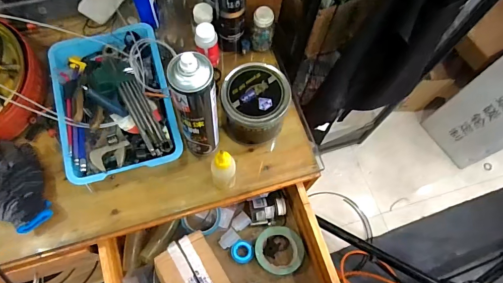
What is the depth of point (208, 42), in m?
0.662
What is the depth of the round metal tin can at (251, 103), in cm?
65.3
